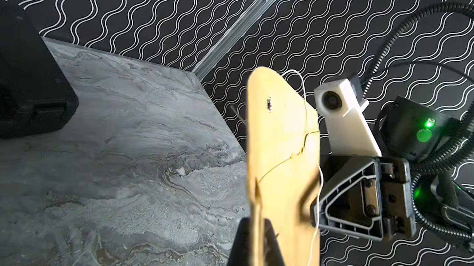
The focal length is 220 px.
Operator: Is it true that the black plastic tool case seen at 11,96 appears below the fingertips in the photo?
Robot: no
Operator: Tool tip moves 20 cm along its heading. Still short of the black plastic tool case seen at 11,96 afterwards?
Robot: no
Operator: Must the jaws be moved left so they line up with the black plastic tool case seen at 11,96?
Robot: yes
